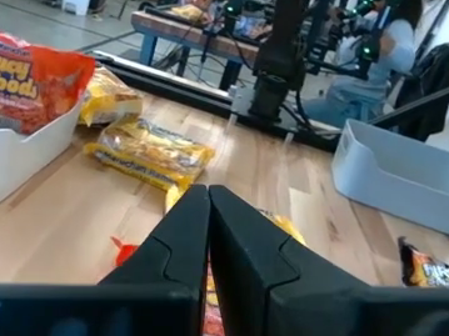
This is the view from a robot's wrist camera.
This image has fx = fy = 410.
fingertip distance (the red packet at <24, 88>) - 39.6 cm
